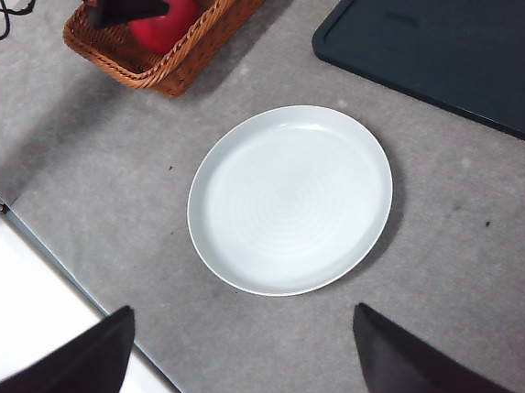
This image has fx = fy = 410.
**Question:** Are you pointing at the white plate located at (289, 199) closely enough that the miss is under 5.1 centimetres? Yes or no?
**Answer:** No

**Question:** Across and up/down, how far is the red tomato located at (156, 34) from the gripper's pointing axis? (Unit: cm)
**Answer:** You'd move 10 centimetres left and 10 centimetres up.

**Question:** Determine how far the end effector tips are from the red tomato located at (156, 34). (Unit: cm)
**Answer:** Something like 43 centimetres.

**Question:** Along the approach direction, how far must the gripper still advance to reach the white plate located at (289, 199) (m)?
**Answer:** Roughly 0.26 metres.

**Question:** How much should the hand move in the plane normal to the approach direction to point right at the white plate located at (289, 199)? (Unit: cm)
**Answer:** You'd move 4 centimetres right and 5 centimetres down.

